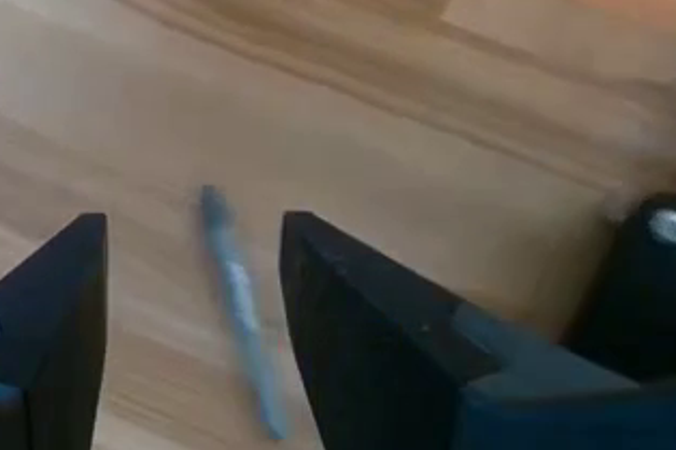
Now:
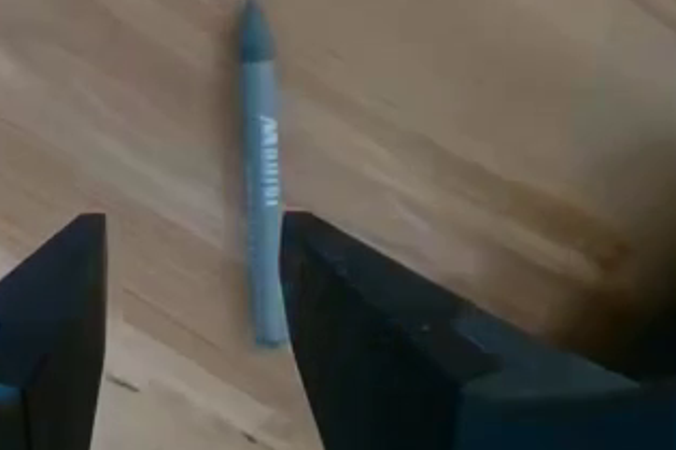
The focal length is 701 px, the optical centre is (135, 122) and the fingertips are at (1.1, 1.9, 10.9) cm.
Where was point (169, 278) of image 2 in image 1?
[186, 395]
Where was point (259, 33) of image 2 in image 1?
[218, 208]
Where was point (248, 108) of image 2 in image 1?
[220, 259]
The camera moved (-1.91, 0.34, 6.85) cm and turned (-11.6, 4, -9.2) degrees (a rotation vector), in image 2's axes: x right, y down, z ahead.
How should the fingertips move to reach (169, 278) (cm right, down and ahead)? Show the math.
Match in image 1: (186, 395)
Lens distortion: small
Without the rotation = (186, 395) rotated by (11.6, -4, 9.2) degrees = (105, 242)
Parallax in x = 105 - 169 = -64 px
Pixels from centre = 105 - 135 = -30 px
Depth = (focal length * move right - pixels from centre * move ahead) / parallax = (701 * (-1.91) - (-30) * 6.85) / (-64) = (-1338.91 - (-205.5)) / (-64) = -1133.41 / (-64) = 17.7 cm
Right of the camera = (x - centre x) * depth / focal length = (169 - 135) * 17.7 / 701 = 0.9 cm
Down from the camera = (y - centre y) * depth / focal length = (278 - 122) * 17.7 / 701 = 3.9 cm
From the fingertips = (right, down, depth) - fingertips = (0.9, 3.9, 17.7) - (1.1, 1.9, 10.9) = (-0.2, 2.0, 6.8) cm
Between the fingers? no
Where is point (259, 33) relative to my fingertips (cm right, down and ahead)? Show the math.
Match in image 1: (218, 208)
Lens distortion: small
Without the rotation = (218, 208) rotated by (11.6, -4, 9.2) degrees = (165, 74)
Parallax in x = 165 - 259 = -94 px
Pixels from centre = 165 - 135 = 30 px
Depth = (focal length * move right - pixels from centre * move ahead) / parallax = (701 * (-1.91) - 30 * 6.85) / (-94) = (-1338.91 - 205.5) / (-94) = -1544.41 / (-94) = 16.4 cm
Right of the camera = (x - centre x) * depth / focal length = (259 - 135) * 16.4 / 701 = 2.9 cm
Down from the camera = (y - centre y) * depth / focal length = (33 - 122) * 16.4 / 701 = -2.1 cm
From the fingertips = (right, down, depth) - fingertips = (2.9, -2.1, 16.4) - (1.1, 1.9, 10.9) = (1.8, -4.0, 5.5) cm
Between the fingers? no
